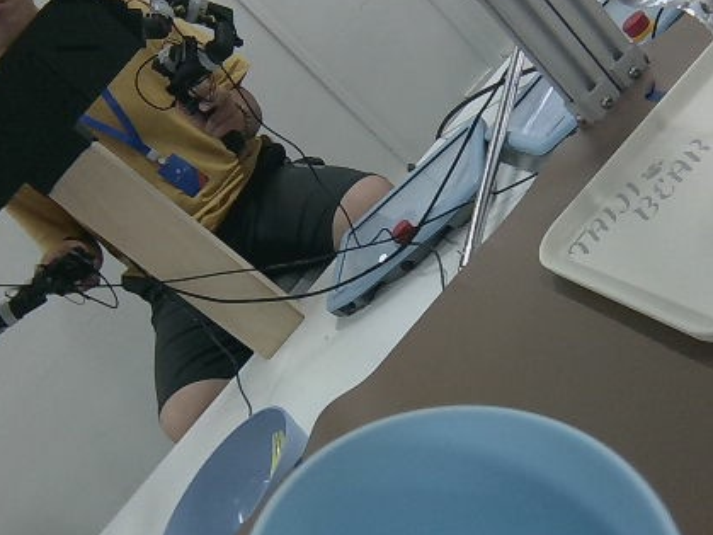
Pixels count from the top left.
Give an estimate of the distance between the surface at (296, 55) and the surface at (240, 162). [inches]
35.6 inches
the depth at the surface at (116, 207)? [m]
1.163 meters
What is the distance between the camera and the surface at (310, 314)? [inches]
48.3 inches
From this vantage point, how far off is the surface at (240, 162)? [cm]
165.2 centimeters
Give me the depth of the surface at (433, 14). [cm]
251.8 centimeters
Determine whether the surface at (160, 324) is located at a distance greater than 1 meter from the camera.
Yes
